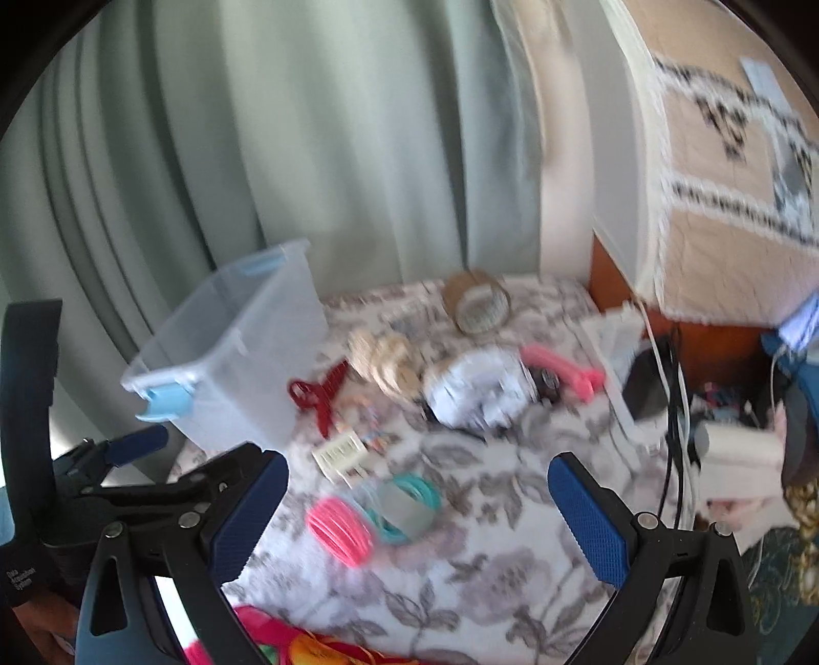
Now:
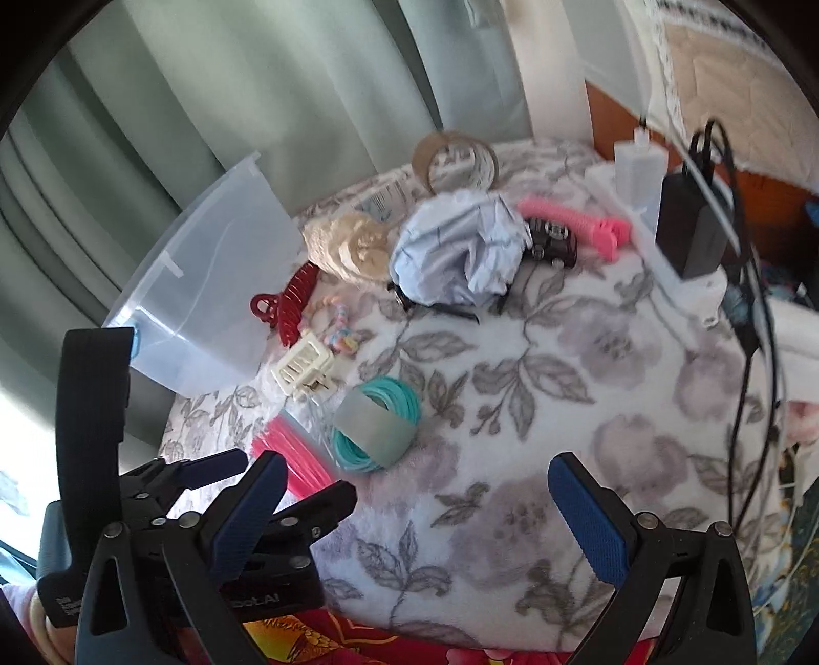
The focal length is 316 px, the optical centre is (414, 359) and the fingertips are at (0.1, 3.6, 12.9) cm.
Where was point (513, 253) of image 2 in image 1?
[521, 403]
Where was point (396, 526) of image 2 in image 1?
[417, 582]
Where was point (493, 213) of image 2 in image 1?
[514, 373]
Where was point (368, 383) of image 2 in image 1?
[399, 478]
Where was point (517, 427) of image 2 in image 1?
[509, 519]
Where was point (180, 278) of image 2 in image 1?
[245, 356]
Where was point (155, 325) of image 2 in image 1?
[211, 391]
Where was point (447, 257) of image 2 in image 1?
[475, 398]
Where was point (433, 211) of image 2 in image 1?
[472, 365]
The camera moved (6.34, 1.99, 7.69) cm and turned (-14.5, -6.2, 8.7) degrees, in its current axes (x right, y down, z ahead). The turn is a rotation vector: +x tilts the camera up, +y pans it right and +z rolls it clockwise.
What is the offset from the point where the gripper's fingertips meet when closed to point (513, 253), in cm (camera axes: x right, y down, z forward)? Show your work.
Same point in image 1: (521, 403)
Lens distortion: too large to triangulate
Depth ≈ 18.2 cm
Right of the camera ≈ 6.2 cm
Down from the camera ≈ -6.6 cm
Offset = (right, down, depth) − fingertips = (6.2, -6.6, 18.2) − (0.1, 3.6, 12.9) = (6.1, -10.2, 5.3) cm
If I closed now, would that point be between the fingertips? no
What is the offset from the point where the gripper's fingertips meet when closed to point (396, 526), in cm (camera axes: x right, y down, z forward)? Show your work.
Same point in image 1: (417, 582)
Lens distortion: too large to triangulate
Depth ≈ 17.4 cm
Right of the camera ≈ -1.1 cm
Down from the camera ≈ 10.3 cm
Offset = (right, down, depth) − fingertips = (-1.1, 10.3, 17.4) − (0.1, 3.6, 12.9) = (-1.2, 6.7, 4.5) cm
If I closed now, would that point be between the fingertips? no
